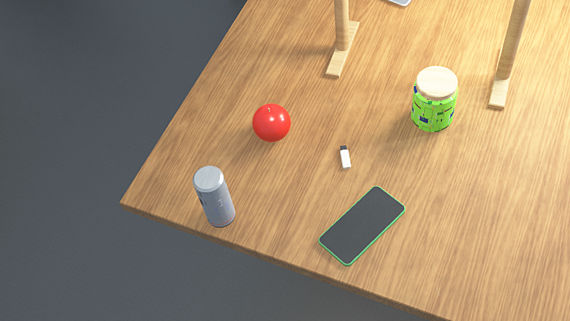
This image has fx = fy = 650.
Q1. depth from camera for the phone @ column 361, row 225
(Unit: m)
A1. Its depth is about 1.148 meters.

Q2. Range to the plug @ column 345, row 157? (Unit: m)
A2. Looks like 1.231 meters.

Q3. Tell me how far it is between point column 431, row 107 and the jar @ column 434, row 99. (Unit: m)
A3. My estimate is 0.023 meters.

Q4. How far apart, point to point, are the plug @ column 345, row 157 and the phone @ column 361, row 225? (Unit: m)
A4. Roughly 0.148 meters.

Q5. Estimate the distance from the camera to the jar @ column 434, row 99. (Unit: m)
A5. About 1.170 meters from the camera.

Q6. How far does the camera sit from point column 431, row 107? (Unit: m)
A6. It's 1.188 meters away.

